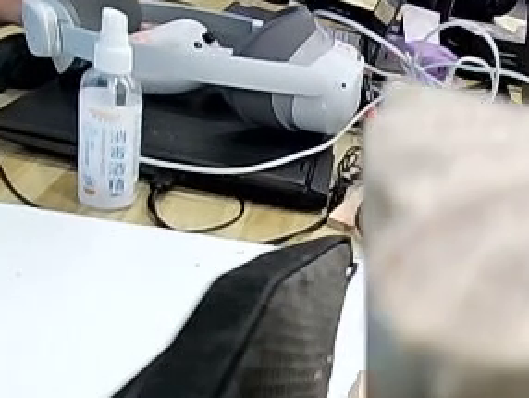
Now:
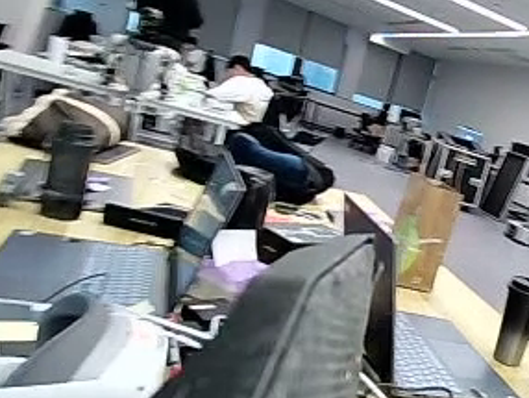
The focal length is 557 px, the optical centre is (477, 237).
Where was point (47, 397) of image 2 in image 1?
[266, 71]
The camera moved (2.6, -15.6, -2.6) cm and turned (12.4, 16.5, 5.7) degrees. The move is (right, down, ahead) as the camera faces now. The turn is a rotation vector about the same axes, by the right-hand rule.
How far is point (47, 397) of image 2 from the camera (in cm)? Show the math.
Match in image 1: (266, 71)
Lens distortion: small
With the camera's turn undone = (266, 71) rotated by (-12.4, -16.5, -5.7) degrees = (55, 212)
Disparity in y = 212 − 397 = -185 px
Pixels from centre = 212 − 237 = -25 px
Depth = (focal length × move down − pixels from centre × move ahead) / disparity = (557 × (-15.6) − (-25) × (-2.6)) / (-185) = (-8689.2 − 65) / (-185) = -8754.2 / (-185) = 47.3 cm
